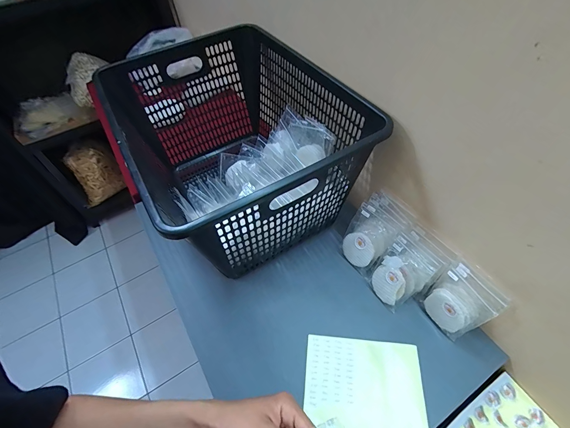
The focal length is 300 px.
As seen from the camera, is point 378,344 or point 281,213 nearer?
point 281,213

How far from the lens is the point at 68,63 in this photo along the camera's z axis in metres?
1.400

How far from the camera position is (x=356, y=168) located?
1.862 ft

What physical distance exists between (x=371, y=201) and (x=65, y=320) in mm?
1885

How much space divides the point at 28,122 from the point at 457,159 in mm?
1978

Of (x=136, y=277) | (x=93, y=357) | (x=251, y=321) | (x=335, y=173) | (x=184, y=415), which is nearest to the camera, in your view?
(x=184, y=415)

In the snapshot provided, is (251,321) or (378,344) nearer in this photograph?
(378,344)

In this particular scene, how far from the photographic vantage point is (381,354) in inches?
22.14

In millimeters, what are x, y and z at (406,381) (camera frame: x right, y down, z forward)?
(219, 300, 531)

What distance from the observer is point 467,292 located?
52.0 cm

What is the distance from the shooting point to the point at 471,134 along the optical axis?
2.898 feet

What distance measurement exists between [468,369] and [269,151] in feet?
2.079

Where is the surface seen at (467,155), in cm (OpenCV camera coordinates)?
(55.5, -17.7, 89.8)

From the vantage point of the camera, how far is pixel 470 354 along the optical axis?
0.550m

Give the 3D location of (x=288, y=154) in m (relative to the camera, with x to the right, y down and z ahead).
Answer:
(0.010, -0.153, 0.761)

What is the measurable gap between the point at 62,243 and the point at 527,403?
2413 mm

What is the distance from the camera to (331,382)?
0.548m

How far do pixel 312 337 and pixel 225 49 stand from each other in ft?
2.469

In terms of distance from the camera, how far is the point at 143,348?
1.604 meters

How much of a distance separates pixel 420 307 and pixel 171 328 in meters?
1.434

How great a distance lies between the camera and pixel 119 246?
198.2 centimetres

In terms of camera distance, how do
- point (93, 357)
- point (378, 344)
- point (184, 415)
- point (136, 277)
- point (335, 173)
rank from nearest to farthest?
point (184, 415)
point (335, 173)
point (378, 344)
point (93, 357)
point (136, 277)

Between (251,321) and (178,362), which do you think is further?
(178,362)
